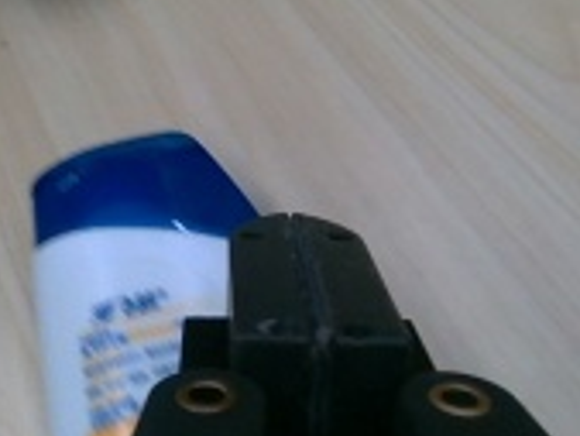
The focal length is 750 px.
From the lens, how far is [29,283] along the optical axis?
182mm

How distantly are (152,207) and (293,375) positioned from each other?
8.7 cm

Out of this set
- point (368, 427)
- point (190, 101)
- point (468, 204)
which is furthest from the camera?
point (190, 101)

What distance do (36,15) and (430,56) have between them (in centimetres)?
12.5

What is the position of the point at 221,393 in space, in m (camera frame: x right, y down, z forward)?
(-0.007, 0.017, 0.071)

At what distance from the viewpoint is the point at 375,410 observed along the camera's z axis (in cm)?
7.7

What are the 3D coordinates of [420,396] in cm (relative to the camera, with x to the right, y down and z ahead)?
(1.2, 1.7, 7.1)

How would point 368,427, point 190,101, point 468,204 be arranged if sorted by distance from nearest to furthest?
point 368,427, point 468,204, point 190,101

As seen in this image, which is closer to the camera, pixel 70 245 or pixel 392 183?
pixel 70 245

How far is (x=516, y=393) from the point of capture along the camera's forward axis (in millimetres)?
160

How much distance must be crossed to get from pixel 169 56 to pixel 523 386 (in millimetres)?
133

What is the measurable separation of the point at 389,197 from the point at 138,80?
0.269ft

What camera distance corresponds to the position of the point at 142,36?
0.23m

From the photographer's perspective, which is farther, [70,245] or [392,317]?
[70,245]

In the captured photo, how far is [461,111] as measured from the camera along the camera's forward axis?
7.92 inches

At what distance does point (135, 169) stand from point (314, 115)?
0.06 meters

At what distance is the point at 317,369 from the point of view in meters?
0.08

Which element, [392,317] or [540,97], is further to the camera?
[540,97]

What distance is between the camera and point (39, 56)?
0.23 meters

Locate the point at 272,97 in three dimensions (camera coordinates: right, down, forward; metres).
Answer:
(-0.005, -0.033, 0.209)

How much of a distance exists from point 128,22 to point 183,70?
2.9 cm

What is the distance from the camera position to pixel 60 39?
0.749ft

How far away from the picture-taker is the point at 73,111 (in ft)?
0.70
